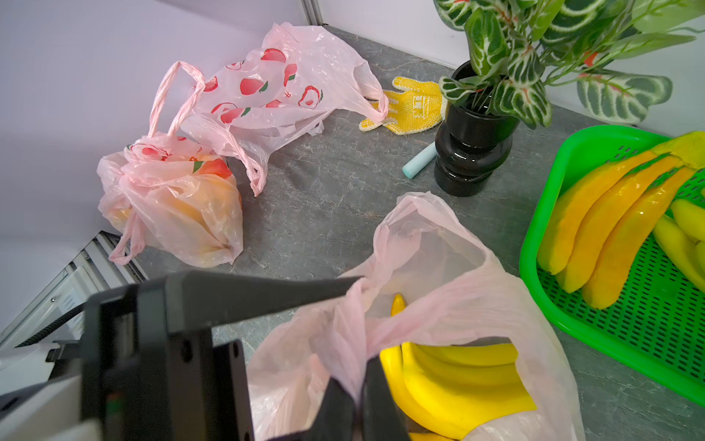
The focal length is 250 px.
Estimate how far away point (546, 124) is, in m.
0.206
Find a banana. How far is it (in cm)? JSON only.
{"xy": [635, 225], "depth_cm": 32.4}
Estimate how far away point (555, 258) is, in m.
0.306
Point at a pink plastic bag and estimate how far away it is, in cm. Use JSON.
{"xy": [270, 97], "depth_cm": 55.9}
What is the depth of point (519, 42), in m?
0.195
